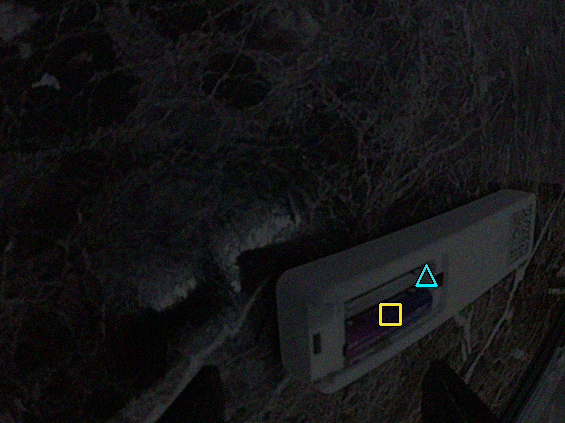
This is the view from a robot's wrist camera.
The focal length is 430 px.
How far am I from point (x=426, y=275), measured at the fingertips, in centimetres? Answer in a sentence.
That's about 6.1 cm.

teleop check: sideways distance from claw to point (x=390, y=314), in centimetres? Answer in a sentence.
My estimate is 2.1 cm right.

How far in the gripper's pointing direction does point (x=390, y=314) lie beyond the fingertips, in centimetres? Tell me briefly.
Around 3.3 cm forward.

